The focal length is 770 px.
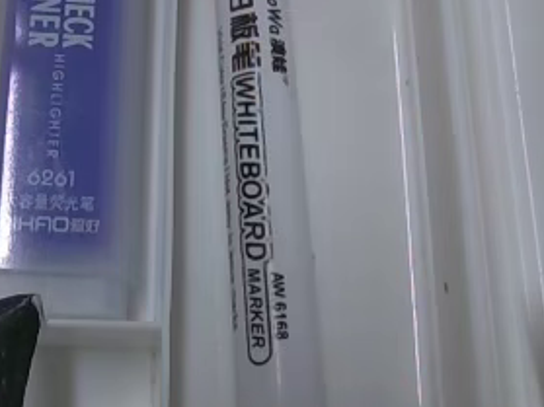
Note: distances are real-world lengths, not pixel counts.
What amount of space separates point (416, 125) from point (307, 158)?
0.022 meters

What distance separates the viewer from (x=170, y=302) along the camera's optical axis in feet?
0.405

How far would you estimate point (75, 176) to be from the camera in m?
0.118

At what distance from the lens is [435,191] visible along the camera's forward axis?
0.456ft

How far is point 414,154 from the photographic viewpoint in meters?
0.141

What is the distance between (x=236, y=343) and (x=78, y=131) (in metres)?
0.042

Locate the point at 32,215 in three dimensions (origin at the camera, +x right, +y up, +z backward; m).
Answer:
(-0.036, -0.002, -0.115)

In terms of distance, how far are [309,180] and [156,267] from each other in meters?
0.031

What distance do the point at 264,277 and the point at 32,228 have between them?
0.120ft

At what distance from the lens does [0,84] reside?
0.121m

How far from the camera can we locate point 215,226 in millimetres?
130

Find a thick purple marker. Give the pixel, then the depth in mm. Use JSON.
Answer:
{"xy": [67, 90], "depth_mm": 121}

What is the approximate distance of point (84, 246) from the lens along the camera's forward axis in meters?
0.116

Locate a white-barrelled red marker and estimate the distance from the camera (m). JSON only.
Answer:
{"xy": [264, 150], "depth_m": 0.127}

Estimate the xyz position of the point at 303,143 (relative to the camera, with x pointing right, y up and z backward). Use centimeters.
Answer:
(0.5, 1.1, -13.9)

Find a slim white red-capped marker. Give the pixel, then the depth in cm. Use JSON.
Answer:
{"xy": [264, 228], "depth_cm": 12.3}

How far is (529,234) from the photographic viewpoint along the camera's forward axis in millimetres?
132
